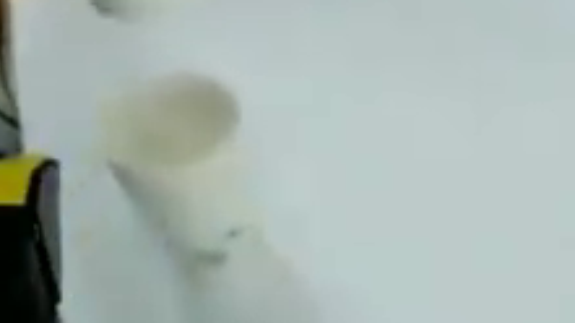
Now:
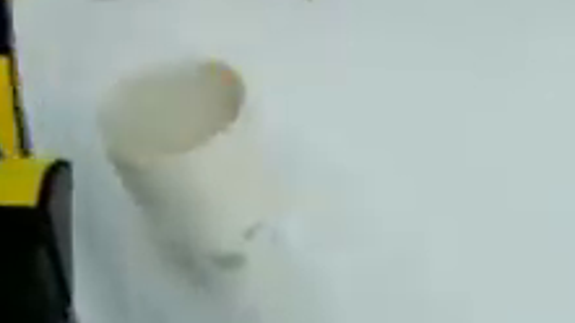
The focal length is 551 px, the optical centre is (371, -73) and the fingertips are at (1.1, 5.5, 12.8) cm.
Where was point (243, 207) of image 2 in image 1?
[233, 217]
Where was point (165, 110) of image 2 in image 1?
[156, 122]
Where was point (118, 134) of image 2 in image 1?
[108, 141]
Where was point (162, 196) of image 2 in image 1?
[152, 204]
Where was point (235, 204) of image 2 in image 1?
[226, 215]
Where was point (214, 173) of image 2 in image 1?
[205, 184]
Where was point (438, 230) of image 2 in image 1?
[426, 248]
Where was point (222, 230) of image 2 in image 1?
[211, 239]
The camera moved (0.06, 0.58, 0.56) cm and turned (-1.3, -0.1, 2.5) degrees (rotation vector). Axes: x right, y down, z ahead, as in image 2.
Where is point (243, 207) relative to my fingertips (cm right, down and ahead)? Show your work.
In image 1: (233, 217)
Lens distortion: too large to triangulate
Depth by eye: about 23.2 cm
Right of the camera: about -6.1 cm
Down from the camera: about 13.2 cm
From the fingertips = (right, down, depth) - fingertips = (-6.1, 13.2, 23.2) - (1.1, 5.5, 12.8) = (-7.2, 7.7, 10.4) cm
Between the fingers? no
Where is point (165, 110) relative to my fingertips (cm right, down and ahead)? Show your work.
In image 1: (156, 122)
Lens distortion: too large to triangulate
Depth by eye: about 25.5 cm
Right of the camera: about -10.5 cm
Down from the camera: about 9.3 cm
From the fingertips = (right, down, depth) - fingertips = (-10.5, 9.3, 25.5) - (1.1, 5.5, 12.8) = (-11.6, 3.8, 12.7) cm
Between the fingers? no
